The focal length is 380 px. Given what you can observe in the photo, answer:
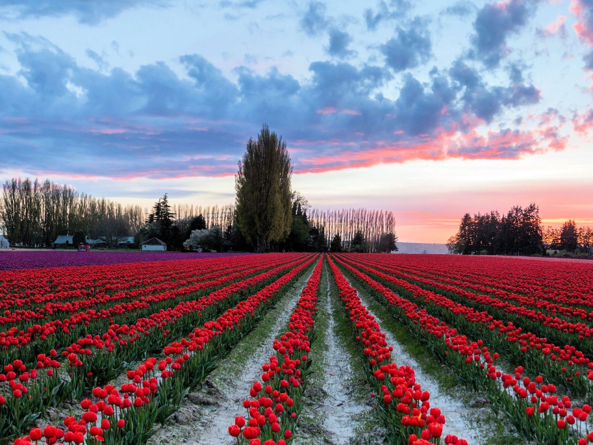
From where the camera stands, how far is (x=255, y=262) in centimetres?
2608

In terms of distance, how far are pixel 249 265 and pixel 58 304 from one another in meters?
15.3

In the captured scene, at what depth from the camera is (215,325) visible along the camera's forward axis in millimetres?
6770

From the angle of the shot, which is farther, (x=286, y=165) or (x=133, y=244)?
(x=133, y=244)

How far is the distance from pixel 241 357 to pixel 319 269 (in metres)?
19.0

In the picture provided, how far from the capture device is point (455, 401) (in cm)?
540

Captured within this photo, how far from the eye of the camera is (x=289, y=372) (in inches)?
191

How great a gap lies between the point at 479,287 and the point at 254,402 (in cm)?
1249

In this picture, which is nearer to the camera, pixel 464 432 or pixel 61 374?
pixel 464 432

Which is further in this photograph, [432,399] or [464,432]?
[432,399]

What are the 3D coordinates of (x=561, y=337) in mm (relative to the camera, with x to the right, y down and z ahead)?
(5050, 2196, 7254)

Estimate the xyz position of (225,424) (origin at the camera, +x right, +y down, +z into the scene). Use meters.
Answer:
(-0.85, 2.43, 4.59)

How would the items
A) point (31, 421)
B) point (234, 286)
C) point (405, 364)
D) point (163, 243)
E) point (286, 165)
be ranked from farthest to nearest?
point (163, 243)
point (286, 165)
point (234, 286)
point (405, 364)
point (31, 421)

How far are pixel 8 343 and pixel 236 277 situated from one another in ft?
36.9

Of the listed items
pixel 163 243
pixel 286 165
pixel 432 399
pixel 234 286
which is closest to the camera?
pixel 432 399

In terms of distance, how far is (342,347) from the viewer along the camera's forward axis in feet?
27.1

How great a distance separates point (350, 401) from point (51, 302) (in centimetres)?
758

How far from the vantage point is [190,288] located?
12320mm

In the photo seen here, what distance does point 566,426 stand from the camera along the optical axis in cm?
348

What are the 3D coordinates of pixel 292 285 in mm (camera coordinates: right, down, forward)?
(-162, 2868, 17297)

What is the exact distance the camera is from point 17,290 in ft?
35.3

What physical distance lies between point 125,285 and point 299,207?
6674cm

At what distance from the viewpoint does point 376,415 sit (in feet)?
15.9
